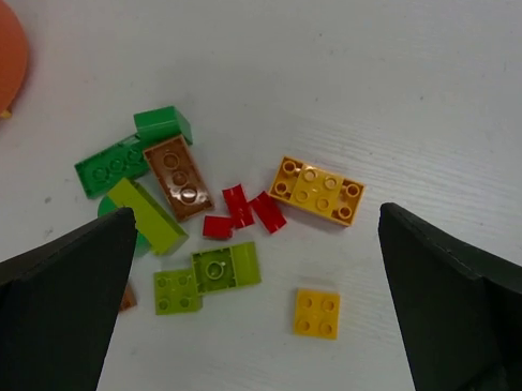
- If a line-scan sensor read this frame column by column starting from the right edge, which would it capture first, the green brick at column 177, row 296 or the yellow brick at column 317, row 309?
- The yellow brick
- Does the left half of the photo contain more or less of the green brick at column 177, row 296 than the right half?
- More
